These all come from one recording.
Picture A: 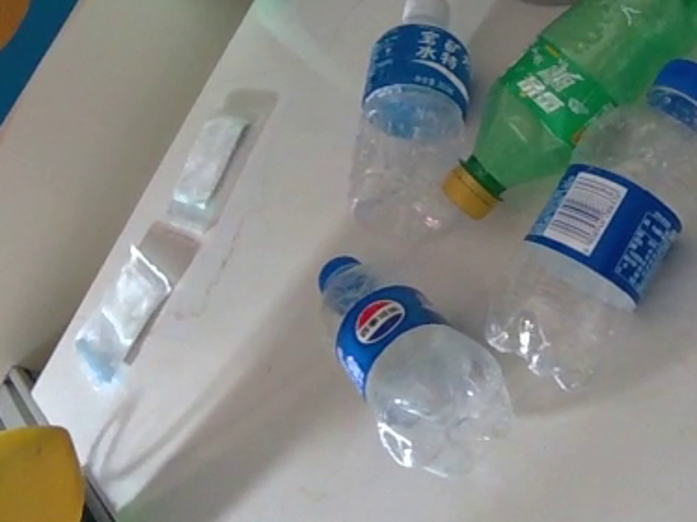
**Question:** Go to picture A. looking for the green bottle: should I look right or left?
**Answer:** right

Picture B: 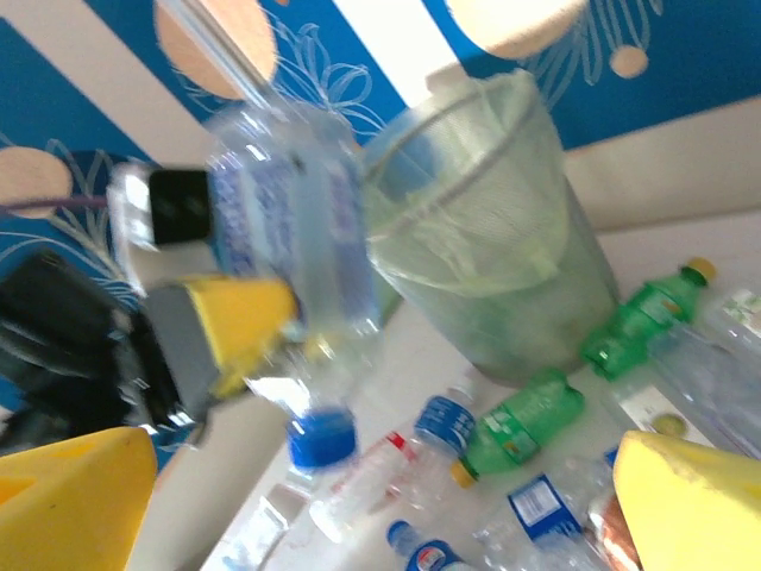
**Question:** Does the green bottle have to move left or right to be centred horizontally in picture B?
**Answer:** left

